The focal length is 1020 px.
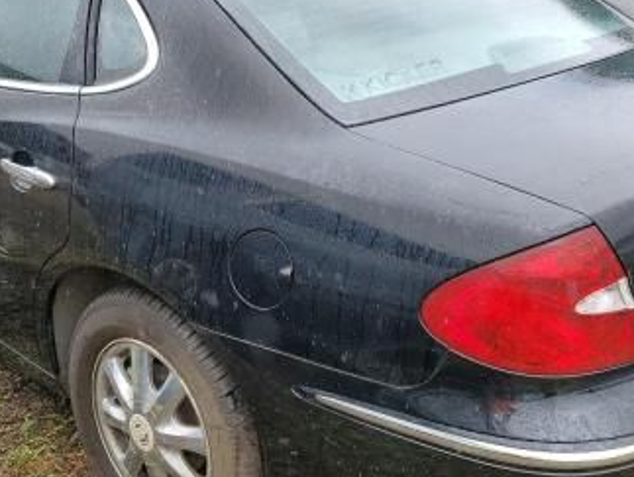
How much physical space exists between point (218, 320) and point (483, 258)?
56 cm

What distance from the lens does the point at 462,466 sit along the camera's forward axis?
1.77m

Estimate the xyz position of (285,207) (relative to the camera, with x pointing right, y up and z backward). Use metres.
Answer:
(-0.06, 0.06, -1.91)

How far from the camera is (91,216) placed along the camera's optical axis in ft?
7.39

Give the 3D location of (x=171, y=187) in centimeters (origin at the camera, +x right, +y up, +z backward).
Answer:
(-30, 10, -209)

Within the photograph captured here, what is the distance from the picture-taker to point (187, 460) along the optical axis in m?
2.29

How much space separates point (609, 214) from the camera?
1.76 meters

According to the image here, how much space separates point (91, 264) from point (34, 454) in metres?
0.78

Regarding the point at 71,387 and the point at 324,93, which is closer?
the point at 324,93

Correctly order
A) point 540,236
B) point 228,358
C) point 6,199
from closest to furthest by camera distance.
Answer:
1. point 540,236
2. point 228,358
3. point 6,199

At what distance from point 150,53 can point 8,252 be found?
66 cm

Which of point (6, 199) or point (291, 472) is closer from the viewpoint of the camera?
point (291, 472)

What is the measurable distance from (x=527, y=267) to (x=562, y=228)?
9cm

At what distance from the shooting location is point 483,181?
1818 millimetres

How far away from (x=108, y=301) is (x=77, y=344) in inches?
8.0

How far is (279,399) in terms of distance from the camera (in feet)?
6.45

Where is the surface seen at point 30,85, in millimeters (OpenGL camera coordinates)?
(-698, 372, -2477)

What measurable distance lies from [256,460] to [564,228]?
32.4 inches

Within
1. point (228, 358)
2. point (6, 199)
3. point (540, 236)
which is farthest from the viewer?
point (6, 199)

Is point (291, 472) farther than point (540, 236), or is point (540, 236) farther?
point (291, 472)

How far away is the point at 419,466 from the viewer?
1.82 metres

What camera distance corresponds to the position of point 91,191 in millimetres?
2243

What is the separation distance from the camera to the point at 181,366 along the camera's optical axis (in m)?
2.14
